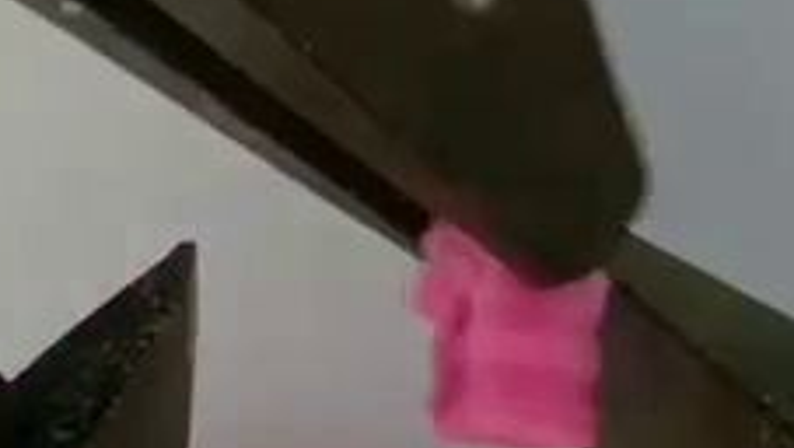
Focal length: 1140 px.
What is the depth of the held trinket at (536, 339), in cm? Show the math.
Actual size ≈ 1.4 cm
Edge pixels: (428, 331), (599, 344)
Apparent size = sqrt((599 - 428)^2 + (344 - 331)^2) = 171 px
Distance = focal length * actual size / apparent size = 1140 * 1.4 / 171 = 9.3 cm
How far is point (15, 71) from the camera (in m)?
0.29
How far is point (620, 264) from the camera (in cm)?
9.6
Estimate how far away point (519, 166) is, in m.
0.08
